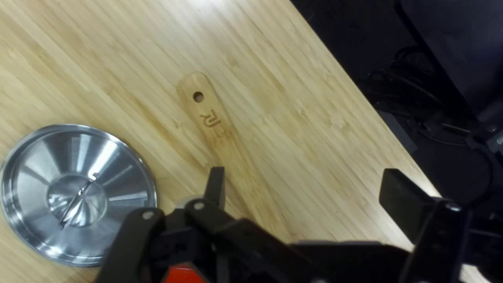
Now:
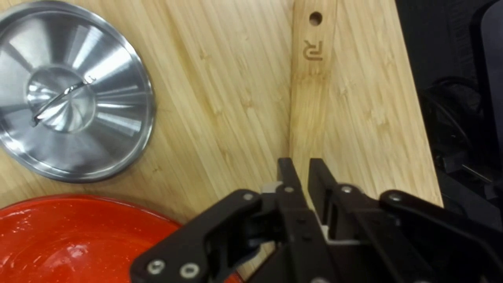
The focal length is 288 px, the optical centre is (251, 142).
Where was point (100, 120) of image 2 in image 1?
[113, 204]
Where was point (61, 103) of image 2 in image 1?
[78, 203]
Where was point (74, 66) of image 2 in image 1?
[78, 170]
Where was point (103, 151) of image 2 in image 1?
hidden
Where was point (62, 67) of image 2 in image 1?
[69, 174]
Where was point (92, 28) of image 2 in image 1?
[82, 136]
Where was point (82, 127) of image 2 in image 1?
[101, 215]
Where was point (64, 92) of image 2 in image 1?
[78, 194]
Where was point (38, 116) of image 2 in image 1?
[63, 220]
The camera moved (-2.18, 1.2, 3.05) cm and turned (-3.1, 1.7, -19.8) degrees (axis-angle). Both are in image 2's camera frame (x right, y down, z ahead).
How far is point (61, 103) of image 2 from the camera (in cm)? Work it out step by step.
In image 1: (78, 203)
Lens distortion: small
With the camera's turn undone = (78, 203) rotated by (3.1, -1.7, 19.8) degrees = (59, 124)
Shift in y = 124 − 103 = 21 px
Pixels from centre = 124 − 142 = -18 px
Depth = (focal length × move down − pixels from centre × move ahead) / shift = (288 × 1.2 − (-18) × 3.05) / 21 = (345.6 − (-54.9)) / 21 = 400.5 / 21 = 19.1 cm
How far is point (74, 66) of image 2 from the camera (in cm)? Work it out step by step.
In image 1: (78, 170)
Lens distortion: small
With the camera's turn undone = (78, 170) rotated by (3.1, -1.7, 19.8) degrees = (69, 92)
Shift in y = 92 − 66 = 26 px
Pixels from centre = 92 − 142 = -50 px
Depth = (focal length × move down − pixels from centre × move ahead) / shift = (288 × 1.2 − (-50) × 3.05) / 26 = (345.6 − (-152.5)) / 26 = 498.1 / 26 = 19.2 cm
